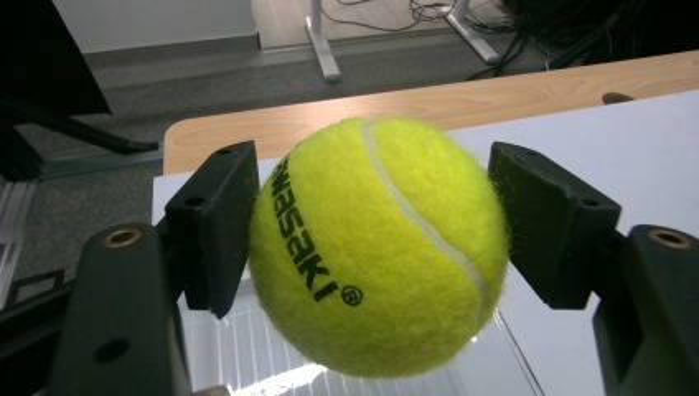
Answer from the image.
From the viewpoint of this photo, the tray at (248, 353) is 220 mm away.
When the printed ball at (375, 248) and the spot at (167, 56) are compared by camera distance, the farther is the spot at (167, 56).
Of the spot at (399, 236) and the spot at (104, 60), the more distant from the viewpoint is the spot at (104, 60).
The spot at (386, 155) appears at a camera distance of 85 mm.
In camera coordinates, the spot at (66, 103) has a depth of 1041 mm.
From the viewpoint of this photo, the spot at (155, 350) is 50 mm away.
